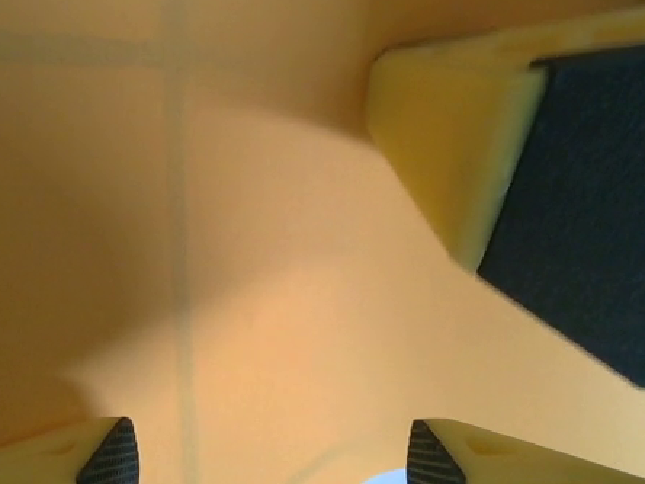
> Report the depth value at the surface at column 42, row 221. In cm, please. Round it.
around 8 cm
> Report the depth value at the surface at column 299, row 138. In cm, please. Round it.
around 12 cm
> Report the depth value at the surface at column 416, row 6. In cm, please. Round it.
around 16 cm
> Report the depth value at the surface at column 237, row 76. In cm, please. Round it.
around 11 cm
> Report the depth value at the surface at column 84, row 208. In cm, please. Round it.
around 8 cm
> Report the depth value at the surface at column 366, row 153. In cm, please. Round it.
around 15 cm
